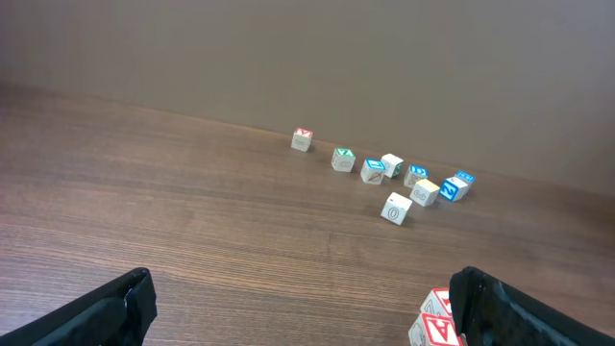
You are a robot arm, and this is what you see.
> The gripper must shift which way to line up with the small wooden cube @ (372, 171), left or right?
right
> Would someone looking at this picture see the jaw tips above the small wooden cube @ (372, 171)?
no
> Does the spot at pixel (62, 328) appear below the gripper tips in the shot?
yes
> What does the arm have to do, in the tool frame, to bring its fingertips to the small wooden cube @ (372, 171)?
right 10.5 cm, down 15.0 cm, forward 39.2 cm
